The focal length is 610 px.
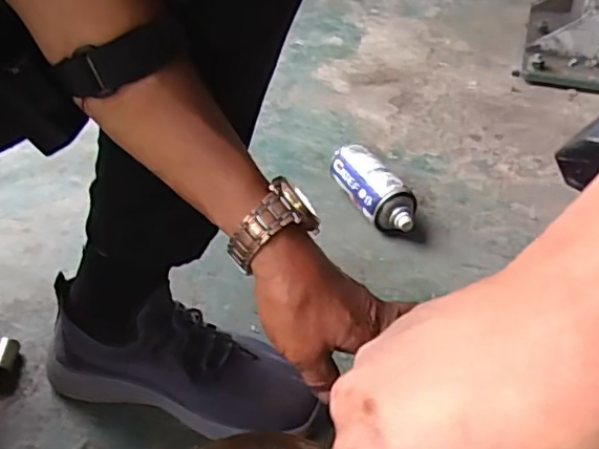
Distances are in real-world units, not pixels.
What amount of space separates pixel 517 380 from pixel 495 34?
1385mm

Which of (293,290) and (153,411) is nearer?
(293,290)

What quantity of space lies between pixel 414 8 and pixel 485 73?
0.40 m

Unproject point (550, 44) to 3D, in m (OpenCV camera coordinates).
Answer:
(0.494, -0.354, 1.194)

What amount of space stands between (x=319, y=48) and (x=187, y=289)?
782 millimetres

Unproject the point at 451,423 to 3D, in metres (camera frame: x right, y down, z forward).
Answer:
(0.041, 0.053, 0.162)

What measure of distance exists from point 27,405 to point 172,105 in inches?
14.86

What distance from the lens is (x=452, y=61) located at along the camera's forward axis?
127.5 centimetres

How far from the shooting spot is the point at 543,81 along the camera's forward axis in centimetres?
115.6

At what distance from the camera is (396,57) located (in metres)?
1.28

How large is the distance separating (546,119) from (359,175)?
1.517 feet

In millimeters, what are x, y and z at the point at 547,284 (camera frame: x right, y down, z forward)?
(68, 17, 167)

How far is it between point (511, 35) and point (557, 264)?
135.9 centimetres

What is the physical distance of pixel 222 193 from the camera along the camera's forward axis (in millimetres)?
352

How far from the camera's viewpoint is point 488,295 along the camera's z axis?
18.2 centimetres

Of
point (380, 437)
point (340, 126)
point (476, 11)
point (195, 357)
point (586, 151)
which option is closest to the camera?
point (380, 437)

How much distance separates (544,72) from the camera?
1.16m

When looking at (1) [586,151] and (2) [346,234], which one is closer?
(1) [586,151]

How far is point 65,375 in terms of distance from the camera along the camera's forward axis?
1.855 ft

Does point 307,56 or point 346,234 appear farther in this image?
point 307,56

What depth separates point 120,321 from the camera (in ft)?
1.72

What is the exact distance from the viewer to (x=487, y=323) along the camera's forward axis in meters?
0.17

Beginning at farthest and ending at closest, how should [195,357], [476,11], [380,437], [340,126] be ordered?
1. [476,11]
2. [340,126]
3. [195,357]
4. [380,437]
